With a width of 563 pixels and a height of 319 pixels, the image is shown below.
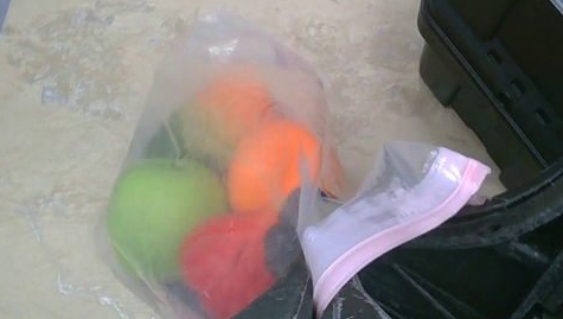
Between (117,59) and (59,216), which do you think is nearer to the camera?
(59,216)

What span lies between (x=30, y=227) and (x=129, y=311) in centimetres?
10.6

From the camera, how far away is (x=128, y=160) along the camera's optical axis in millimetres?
432

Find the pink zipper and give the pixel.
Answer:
[408,228]

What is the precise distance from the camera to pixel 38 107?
0.46m

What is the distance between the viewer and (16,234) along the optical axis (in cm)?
43.2

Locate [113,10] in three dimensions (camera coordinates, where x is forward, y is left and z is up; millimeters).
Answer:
(483, 148, 133)

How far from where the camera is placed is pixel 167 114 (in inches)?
17.03

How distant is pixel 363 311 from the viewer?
0.09 m

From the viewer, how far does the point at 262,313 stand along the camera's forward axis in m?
0.09

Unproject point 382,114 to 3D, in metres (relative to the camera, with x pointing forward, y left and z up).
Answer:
(0.439, -0.088, 0.039)

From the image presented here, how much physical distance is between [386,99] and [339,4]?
0.10 metres

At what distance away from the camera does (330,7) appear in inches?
18.52

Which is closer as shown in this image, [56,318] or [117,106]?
[56,318]

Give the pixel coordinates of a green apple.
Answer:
[157, 210]

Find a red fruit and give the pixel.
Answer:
[228, 257]

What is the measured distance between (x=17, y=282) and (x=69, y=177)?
0.292ft

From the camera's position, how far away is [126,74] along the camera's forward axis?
1.522 ft

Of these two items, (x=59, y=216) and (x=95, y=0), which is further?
(x=95, y=0)

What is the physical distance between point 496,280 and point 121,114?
359 mm
